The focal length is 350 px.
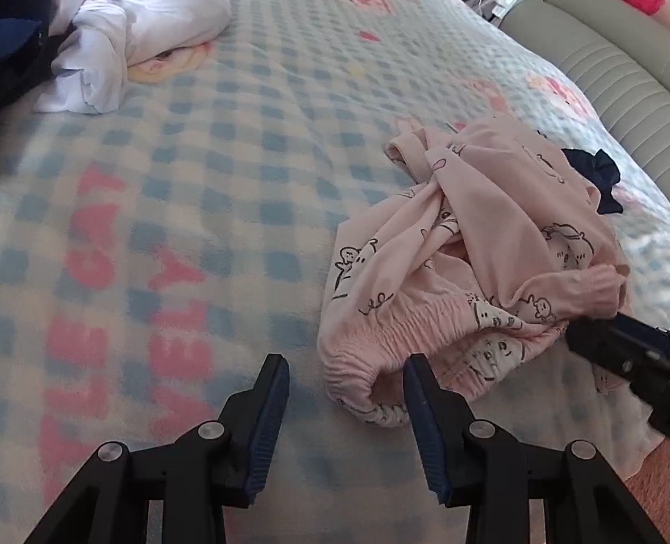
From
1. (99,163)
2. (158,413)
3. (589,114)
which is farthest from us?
(589,114)

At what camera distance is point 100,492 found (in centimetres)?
5.0

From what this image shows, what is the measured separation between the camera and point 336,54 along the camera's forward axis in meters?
0.325

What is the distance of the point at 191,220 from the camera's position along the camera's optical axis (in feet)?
0.456

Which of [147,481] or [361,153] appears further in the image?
[361,153]

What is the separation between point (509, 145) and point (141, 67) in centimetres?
25.1

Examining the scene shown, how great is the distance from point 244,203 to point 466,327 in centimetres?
10.9

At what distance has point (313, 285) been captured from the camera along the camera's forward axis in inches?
5.55

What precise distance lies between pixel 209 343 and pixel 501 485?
10.1 centimetres

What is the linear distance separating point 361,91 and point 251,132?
15.4 cm

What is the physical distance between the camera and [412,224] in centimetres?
15.0

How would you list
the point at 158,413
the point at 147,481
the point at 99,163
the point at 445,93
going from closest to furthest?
the point at 147,481 < the point at 158,413 < the point at 99,163 < the point at 445,93

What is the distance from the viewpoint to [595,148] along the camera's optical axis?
509 mm

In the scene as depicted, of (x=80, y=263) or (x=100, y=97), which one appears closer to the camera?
(x=80, y=263)

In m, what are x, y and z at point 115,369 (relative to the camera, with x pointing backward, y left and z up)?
(-0.097, 0.073, -0.033)

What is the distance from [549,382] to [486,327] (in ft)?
0.272

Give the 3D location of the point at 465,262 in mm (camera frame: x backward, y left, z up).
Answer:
(-148, -58, 4)

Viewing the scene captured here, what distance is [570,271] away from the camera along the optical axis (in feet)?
0.443

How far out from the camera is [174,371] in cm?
10.6

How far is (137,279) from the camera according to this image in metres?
0.116

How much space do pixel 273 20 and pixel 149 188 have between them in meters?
0.334

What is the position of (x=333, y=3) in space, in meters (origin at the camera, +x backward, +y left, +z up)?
(-0.480, 0.006, 0.469)
